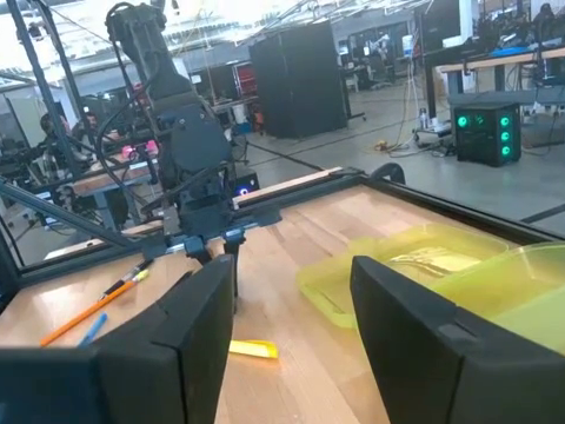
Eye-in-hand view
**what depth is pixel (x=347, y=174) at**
The range from the camera to pixel (x=347, y=174) is 85.2 centimeters.

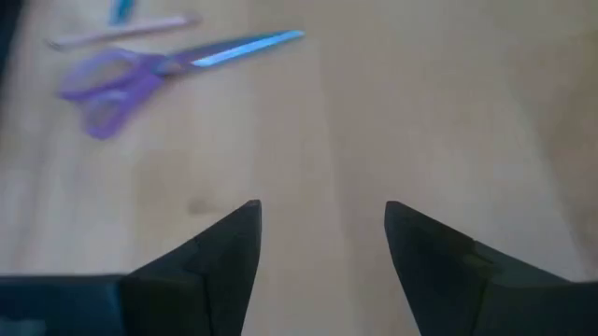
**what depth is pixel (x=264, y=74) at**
The range from the camera to pixel (x=264, y=74) is 19.3 centimeters.

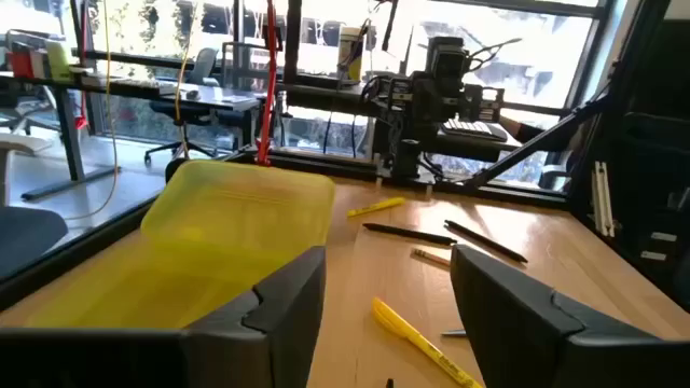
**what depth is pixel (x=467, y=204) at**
The range from the camera to pixel (x=467, y=204) is 70.6 centimeters.

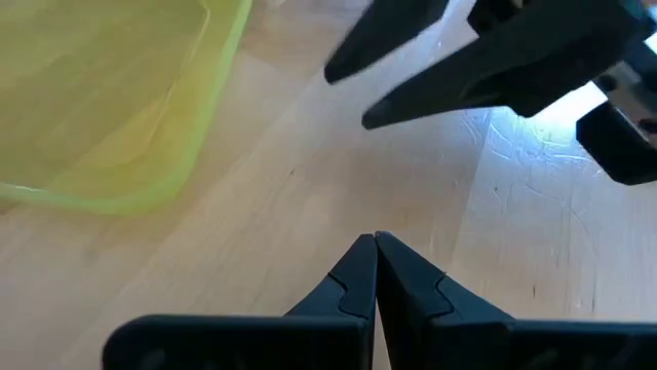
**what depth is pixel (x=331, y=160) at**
The range from the camera to pixel (x=331, y=160) is 14.7 centimeters.

